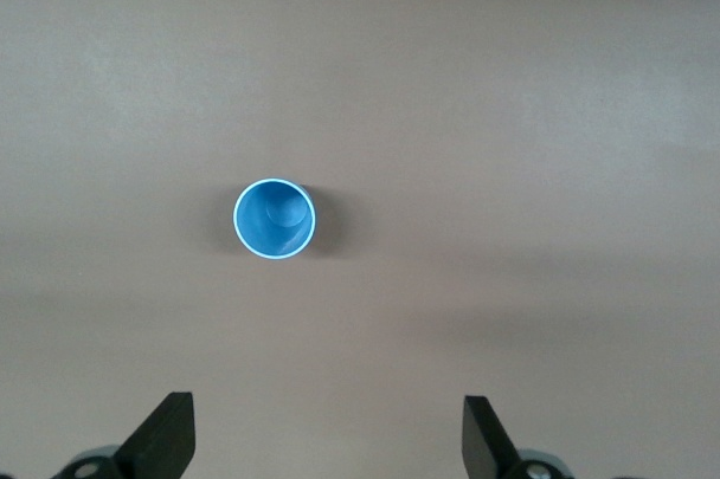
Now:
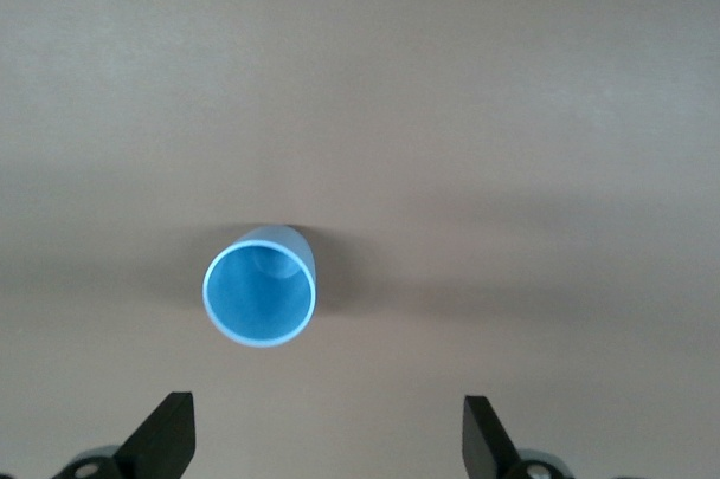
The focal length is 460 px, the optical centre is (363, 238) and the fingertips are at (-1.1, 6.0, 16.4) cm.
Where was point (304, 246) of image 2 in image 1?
[308, 194]
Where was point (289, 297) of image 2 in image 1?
[294, 235]
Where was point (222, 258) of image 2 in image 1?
[247, 192]
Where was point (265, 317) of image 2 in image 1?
[276, 244]
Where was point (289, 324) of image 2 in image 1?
[294, 246]
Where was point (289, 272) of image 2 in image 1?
[294, 222]
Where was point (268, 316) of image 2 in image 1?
[278, 244]
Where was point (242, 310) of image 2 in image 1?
[258, 238]
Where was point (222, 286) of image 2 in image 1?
[246, 215]
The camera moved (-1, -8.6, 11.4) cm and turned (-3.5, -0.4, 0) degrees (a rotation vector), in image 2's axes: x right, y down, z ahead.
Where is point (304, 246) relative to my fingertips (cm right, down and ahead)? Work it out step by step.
Match in image 1: (308, 194)
Lens distortion: small
Corrected for the turn = (308, 194) rotated by (3.5, 0.4, 0) degrees = (311, 165)
Disparity in y = 165 - 246 = -81 px
Pixels from centre = 165 - 238 = -73 px
Depth = (focal length · move down - pixels from centre · move ahead) / disparity = (460 · (-8.6) - (-73) · 11.4) / (-81) = (-3956 - (-832.2)) / (-81) = -3123.8 / (-81) = 38.6 cm
Right of the camera = (x - centre x) · depth / focal length = (304 - 363) · 38.6 / 460 = -5.0 cm
Down from the camera = (y - centre y) · depth / focal length = (246 - 238) · 38.6 / 460 = 0.7 cm
From the fingertips = (right, down, depth) - fingertips = (-5.0, 0.7, 38.6) - (-1.1, 6.0, 16.4) = (-3.9, -5.3, 22.2) cm
Between the fingers? no
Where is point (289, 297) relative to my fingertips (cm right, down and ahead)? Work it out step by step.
Match in image 1: (294, 235)
Lens distortion: small
Corrected for the turn = (294, 235) rotated by (3.5, 0.4, 0) degrees = (297, 207)
Disparity in y = 207 - 297 = -90 px
Pixels from centre = 207 - 238 = -31 px
Depth = (focal length · move down - pixels from centre · move ahead) / disparity = (460 · (-8.6) - (-31) · 11.4) / (-90) = (-3956 - (-353.4)) / (-90) = -3602.6 / (-90) = 40.0 cm
Right of the camera = (x - centre x) · depth / focal length = (289 - 363) · 40.0 / 460 = -6.4 cm
Down from the camera = (y - centre y) · depth / focal length = (297 - 238) · 40.0 / 460 = 5.1 cm
From the fingertips = (right, down, depth) - fingertips = (-6.4, 5.1, 40.0) - (-1.1, 6.0, 16.4) = (-5.3, -0.9, 23.6) cm
Between the fingers? no
